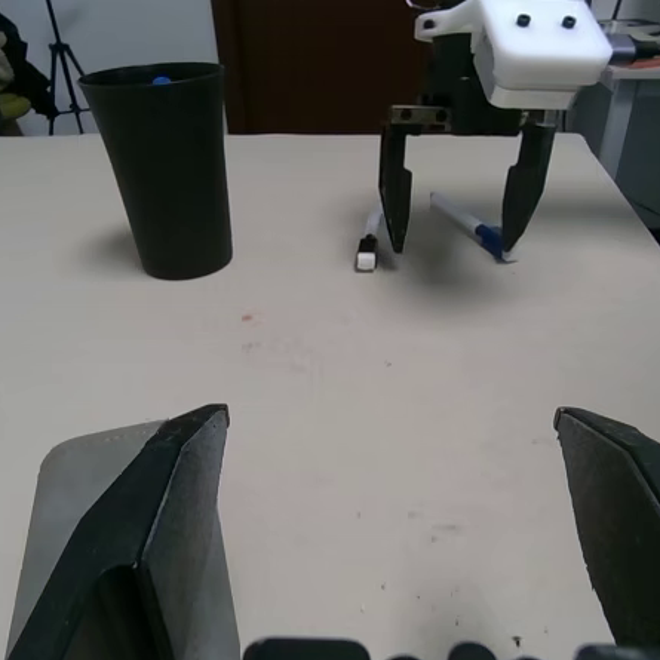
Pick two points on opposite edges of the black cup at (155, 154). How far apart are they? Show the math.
True size ≈ 12.8 cm
Opposite edges: (151, 66), (161, 278)
Apparent size = √((161 - 151)² + (278 - 66)²) = 212 px
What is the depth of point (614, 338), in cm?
28.5
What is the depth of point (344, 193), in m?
0.485
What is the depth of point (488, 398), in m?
0.253
